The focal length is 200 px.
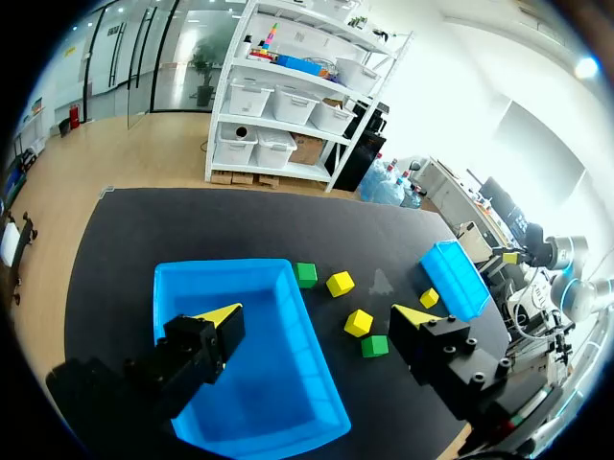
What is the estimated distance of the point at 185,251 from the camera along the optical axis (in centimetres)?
27.1

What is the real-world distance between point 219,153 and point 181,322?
1534 millimetres

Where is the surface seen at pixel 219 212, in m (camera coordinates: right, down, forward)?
(-0.182, -0.041, 0.347)

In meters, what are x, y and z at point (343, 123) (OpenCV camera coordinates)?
(0.211, -0.850, 1.370)

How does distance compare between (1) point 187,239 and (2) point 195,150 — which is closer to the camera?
(1) point 187,239

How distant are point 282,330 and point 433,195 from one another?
11.264ft

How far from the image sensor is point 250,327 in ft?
0.786

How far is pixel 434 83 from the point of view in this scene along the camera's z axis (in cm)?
180.0

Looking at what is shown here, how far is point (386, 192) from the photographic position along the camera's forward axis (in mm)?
1708

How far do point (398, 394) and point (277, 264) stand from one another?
0.969 feet

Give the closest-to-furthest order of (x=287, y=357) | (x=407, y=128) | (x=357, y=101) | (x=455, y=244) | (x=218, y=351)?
1. (x=218, y=351)
2. (x=287, y=357)
3. (x=455, y=244)
4. (x=357, y=101)
5. (x=407, y=128)

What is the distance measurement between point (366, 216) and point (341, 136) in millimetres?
1177

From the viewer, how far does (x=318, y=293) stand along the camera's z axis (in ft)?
1.057

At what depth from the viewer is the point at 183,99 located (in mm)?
1880

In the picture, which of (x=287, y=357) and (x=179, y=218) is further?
(x=179, y=218)

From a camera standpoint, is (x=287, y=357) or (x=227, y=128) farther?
(x=227, y=128)

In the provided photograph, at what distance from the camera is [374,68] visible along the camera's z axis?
130.6 cm

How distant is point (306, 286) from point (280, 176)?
156.6 centimetres

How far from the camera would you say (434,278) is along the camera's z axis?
1.491ft

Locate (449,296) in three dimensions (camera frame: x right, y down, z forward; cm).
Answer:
(33.4, 15.7, 41.0)

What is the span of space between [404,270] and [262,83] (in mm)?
1540

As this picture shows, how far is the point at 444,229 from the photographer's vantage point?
29.72 inches

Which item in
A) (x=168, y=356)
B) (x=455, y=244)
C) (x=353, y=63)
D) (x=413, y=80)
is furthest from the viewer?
(x=413, y=80)
